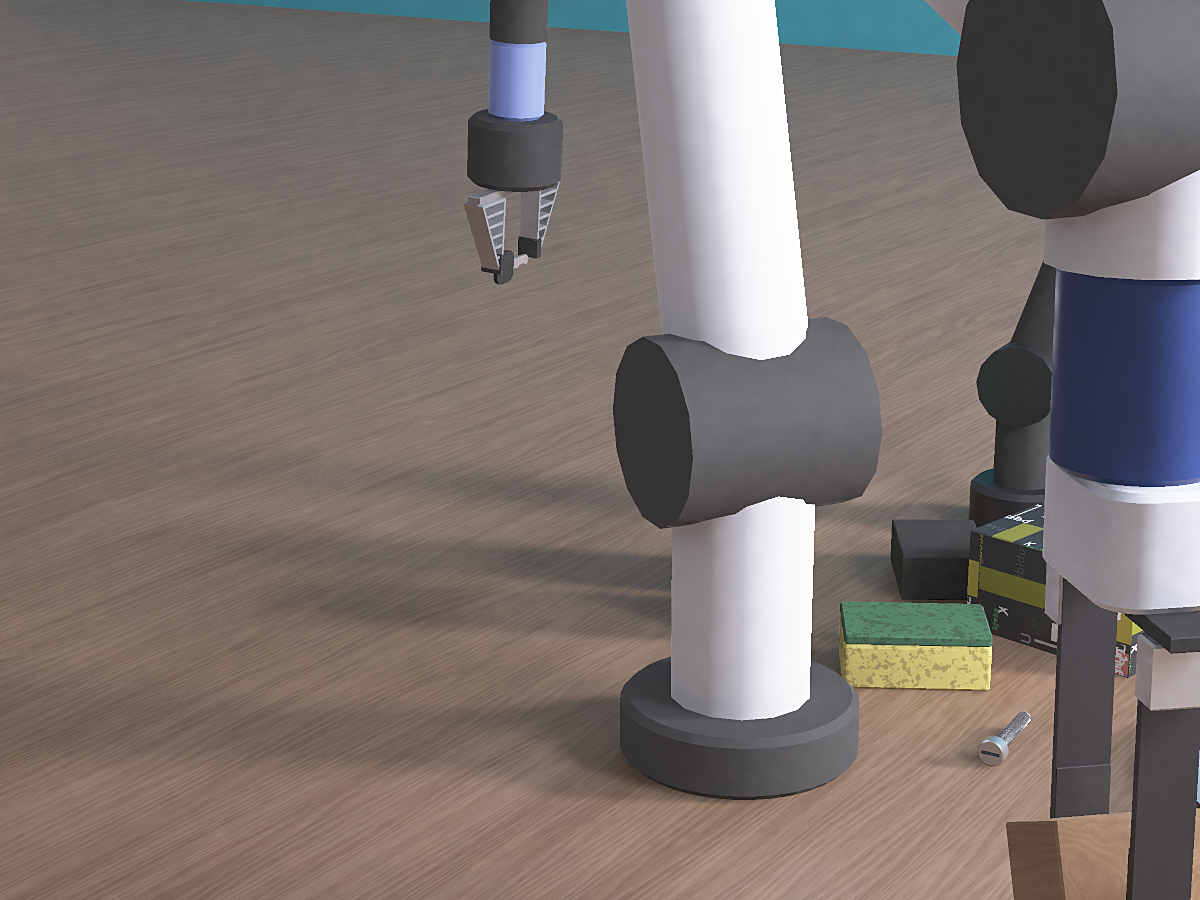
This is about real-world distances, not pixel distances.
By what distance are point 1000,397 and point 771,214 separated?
446mm

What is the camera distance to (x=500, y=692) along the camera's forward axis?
1255mm

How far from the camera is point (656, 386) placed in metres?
1.091

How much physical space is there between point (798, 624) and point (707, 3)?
1.063 feet

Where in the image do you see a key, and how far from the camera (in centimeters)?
[509,266], 168.2 centimeters

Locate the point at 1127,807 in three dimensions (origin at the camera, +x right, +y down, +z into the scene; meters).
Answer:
(0.273, 0.185, 1.112)

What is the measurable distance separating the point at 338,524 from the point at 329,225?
1116mm

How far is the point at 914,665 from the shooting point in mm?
1251

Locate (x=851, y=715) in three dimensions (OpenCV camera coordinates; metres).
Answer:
(0.134, 0.141, 1.145)

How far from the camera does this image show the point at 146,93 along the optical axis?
12.253ft

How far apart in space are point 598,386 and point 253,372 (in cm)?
31.6

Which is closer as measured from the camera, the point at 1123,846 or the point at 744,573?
the point at 1123,846

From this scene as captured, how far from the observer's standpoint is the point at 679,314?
1.098 m

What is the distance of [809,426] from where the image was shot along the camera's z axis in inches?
42.67

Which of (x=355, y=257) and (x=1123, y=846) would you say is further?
(x=355, y=257)

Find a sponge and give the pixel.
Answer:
(915, 646)

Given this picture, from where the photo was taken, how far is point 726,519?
110.2 cm

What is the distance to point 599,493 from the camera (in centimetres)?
160.9
